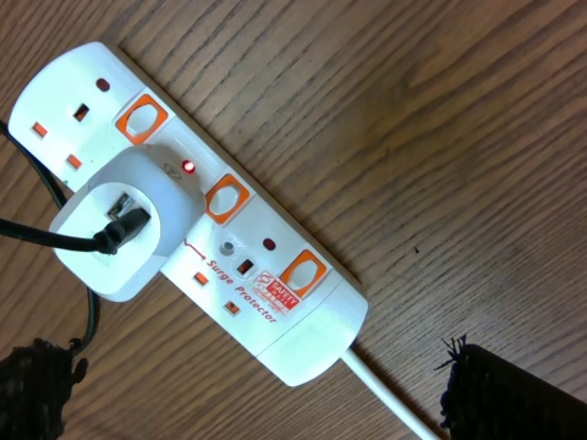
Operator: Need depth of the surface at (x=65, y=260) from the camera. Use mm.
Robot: ~171 millimetres
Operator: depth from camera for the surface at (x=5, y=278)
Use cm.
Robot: ~23.4 centimetres
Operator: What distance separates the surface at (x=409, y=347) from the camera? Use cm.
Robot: ~23.5 centimetres
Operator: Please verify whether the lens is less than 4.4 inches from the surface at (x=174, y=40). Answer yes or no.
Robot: no
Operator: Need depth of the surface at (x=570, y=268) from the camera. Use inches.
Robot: ~8.5 inches
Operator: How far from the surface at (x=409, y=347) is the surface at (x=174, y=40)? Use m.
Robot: ~0.210 metres
